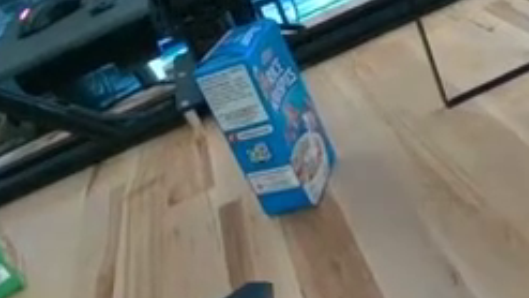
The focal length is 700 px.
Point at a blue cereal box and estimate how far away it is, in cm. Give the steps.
Location: (251, 82)
Opposite edges: (227, 33), (307, 204)
Size in the image = sqrt((307 - 227)**2 + (204 - 33)**2) = 189 px
Real size ~ 13.1 cm
Distance = focal length * real size / size in the image = 700 * 13.1 / 189 = 48.5 cm
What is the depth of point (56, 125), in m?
0.727
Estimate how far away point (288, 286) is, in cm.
43.9
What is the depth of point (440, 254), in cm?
41.2
